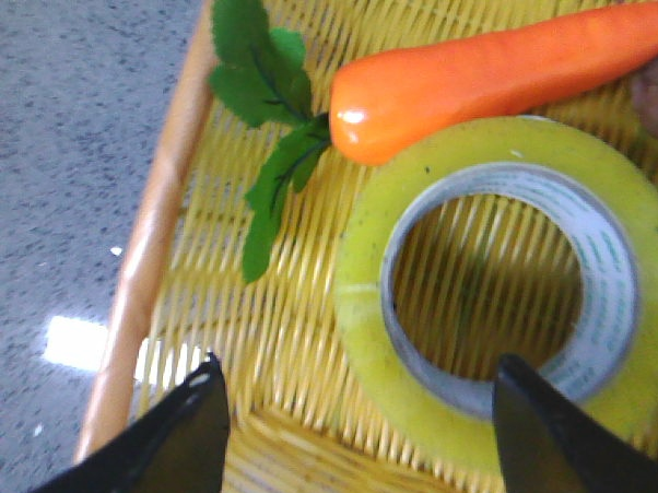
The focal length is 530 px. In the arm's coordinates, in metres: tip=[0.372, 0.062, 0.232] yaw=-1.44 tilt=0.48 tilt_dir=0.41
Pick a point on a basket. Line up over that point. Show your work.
Basket: pixel (317, 456)
Going straight down, the gripper lands at: (383, 363)
Gap right in the picture ≈ -0.030 m
Gap up in the picture ≈ -0.038 m
Picture right, in the arm's axes = (cos(yaw), sin(yaw)) = (cos(-1.44), sin(-1.44)) = (0.130, -0.991)
Picture up, in the arm's axes = (-sin(yaw), cos(yaw)) = (0.991, 0.130)
Move = gap right × picture right + gap up × picture up = -0.030 × (0.130, -0.991) + (-0.038) × (0.991, 0.130) = (-0.042, 0.025) m
New position = tip + move = (0.372, 0.062) + (-0.042, 0.025) = (0.330, 0.087) m
Length of the move = √((-0.042)² + 0.025²) = 0.049 m
Lined up before moving (within 0.02 m)? 0.049 ≥ 0.02, so no
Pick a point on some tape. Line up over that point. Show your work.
Tape: pixel (625, 352)
Going straight down, the gripper lands at: (383, 363)
Gap right in the picture ≈ 0.078 m
Gap up in the picture ≈ 0.002 m
Picture right, in the arm's axes = (cos(yaw), sin(yaw)) = (cos(-1.44), sin(-1.44)) = (0.130, -0.991)
Picture up, in the arm's axes = (-sin(yaw), cos(yaw)) = (0.991, 0.130)
Move = gap right × picture right + gap up × picture up = 0.078 × (0.130, -0.991) + 0.002 × (0.991, 0.130) = (0.012, -0.077) m
New position = tip + move = (0.372, 0.062) + (0.012, -0.077) = (0.384, -0.015) m
Length of the move = √(0.012² + (-0.077)²) = 0.078 m
Lined up before moving (within 0.02 m)? 0.078 ≥ 0.02, so no
